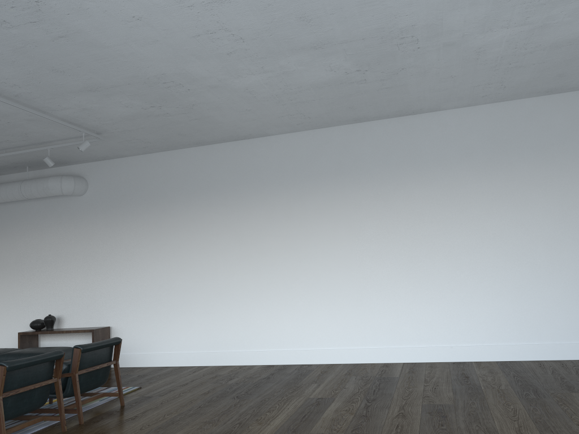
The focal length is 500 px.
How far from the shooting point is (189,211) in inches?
295

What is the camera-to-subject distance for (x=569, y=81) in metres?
5.80

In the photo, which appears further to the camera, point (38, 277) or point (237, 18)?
point (38, 277)

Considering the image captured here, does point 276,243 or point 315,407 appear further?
point 276,243

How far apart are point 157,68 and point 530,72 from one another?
12.9 feet

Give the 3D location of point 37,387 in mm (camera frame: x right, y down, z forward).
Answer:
(-2089, 1414, 4158)

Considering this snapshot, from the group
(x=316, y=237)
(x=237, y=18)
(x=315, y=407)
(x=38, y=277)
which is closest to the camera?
(x=237, y=18)

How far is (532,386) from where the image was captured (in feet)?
15.7

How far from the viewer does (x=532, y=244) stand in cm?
614

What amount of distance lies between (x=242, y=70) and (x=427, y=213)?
122 inches

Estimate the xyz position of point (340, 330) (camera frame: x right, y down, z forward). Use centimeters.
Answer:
(68, 152, 670)

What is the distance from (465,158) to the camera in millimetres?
6459

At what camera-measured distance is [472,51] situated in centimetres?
480

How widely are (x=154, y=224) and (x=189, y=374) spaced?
233 cm

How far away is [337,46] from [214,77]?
1.29 meters

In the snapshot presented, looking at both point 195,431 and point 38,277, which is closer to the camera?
point 195,431

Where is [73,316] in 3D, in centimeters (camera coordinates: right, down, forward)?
(-339, 156, 789)

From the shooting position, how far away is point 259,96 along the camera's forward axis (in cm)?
565

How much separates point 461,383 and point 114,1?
466cm

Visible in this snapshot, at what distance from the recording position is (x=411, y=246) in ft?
21.5

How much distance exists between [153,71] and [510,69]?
146 inches

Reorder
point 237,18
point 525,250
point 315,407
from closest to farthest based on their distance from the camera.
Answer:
1. point 237,18
2. point 315,407
3. point 525,250

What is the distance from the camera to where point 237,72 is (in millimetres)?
4924
